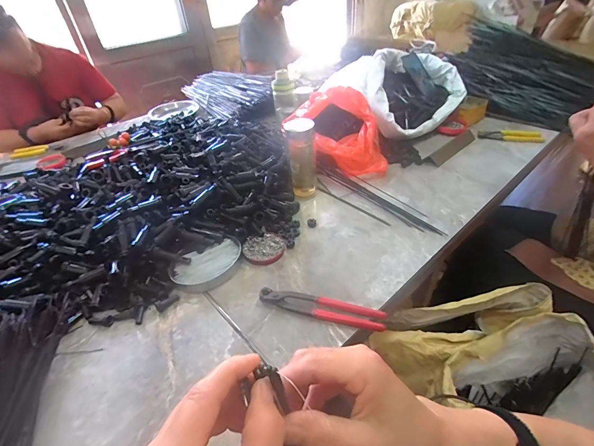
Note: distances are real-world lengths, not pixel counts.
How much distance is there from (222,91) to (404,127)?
71.4 cm

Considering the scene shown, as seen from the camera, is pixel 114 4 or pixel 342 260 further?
pixel 114 4

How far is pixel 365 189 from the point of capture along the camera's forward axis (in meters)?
0.733

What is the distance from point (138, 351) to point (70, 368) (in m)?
0.093

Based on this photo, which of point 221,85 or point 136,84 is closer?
point 221,85

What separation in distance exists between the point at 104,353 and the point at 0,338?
5.36 inches

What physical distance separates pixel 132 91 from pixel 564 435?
2179mm

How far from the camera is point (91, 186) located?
705mm

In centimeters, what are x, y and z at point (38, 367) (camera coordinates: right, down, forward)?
(-35.4, 19.8, 43.4)

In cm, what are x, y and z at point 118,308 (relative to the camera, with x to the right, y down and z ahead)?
(-29.6, 14.3, 52.7)

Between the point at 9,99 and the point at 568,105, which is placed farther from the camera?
the point at 9,99

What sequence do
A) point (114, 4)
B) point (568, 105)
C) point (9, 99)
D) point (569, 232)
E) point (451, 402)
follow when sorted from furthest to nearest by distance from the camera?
point (114, 4) → point (9, 99) → point (568, 105) → point (569, 232) → point (451, 402)

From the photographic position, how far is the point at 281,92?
0.993 m

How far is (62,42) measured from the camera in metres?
1.595

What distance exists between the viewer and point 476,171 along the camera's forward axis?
774mm

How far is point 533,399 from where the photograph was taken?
614 mm

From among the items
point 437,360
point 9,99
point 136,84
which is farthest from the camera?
point 136,84

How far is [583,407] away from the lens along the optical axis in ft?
2.002

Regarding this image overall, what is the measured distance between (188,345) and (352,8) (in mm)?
2733

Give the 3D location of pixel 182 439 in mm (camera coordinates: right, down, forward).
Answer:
(-56, 105, 154)

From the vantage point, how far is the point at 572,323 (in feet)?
1.941

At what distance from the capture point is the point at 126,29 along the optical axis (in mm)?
1711

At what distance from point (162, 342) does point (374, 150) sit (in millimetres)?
651
